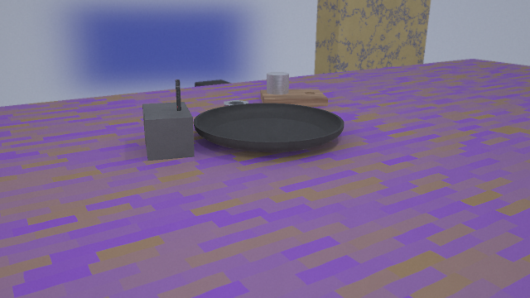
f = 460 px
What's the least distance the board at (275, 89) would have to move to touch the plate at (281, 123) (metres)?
0.06
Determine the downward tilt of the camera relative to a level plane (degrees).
19
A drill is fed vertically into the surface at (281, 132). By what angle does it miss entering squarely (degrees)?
0
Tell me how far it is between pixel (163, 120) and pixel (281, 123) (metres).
0.17
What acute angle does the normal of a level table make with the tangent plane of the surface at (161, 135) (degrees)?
0
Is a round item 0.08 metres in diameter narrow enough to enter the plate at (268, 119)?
yes
